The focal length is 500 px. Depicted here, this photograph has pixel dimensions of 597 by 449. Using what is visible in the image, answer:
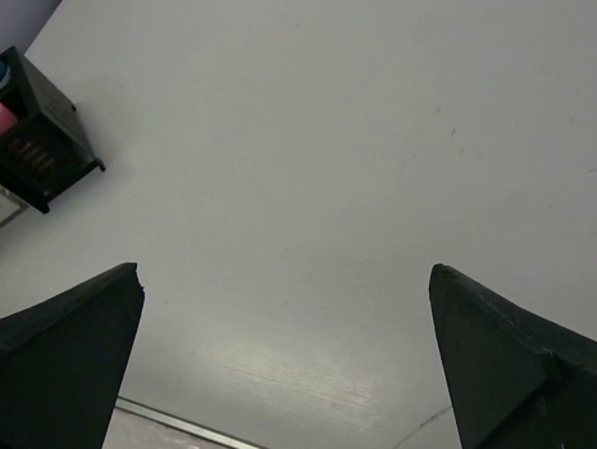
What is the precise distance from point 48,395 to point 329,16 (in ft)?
2.345

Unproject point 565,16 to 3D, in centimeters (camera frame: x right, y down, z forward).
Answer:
(32.0, -24.9, 58.7)

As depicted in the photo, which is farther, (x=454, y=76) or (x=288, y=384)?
(x=454, y=76)

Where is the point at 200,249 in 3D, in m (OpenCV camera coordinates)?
(-0.116, 0.029, 0.600)

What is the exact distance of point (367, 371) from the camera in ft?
1.547

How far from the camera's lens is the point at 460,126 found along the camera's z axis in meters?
0.563

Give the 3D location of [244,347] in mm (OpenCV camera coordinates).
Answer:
(-56, 126, 523)

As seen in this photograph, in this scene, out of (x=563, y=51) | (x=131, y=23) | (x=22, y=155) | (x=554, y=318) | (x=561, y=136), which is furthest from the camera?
(x=131, y=23)

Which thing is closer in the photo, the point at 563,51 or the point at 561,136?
the point at 561,136

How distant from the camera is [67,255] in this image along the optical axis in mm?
666

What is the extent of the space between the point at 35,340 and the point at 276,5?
2.532 ft

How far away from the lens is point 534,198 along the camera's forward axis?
0.496m

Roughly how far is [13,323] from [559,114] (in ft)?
1.848

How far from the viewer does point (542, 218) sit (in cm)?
48.4

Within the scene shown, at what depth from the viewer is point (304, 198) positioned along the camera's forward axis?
1.920 ft

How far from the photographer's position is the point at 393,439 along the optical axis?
43.7cm

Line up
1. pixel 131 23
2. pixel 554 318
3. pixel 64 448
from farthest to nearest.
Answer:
pixel 131 23, pixel 554 318, pixel 64 448

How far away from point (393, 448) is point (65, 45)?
88.2 centimetres

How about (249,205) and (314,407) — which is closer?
(314,407)

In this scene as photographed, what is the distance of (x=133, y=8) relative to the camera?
90.7cm

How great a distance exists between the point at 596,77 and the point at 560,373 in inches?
22.51

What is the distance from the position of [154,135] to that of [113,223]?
0.144 meters

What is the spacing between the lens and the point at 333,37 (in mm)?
699
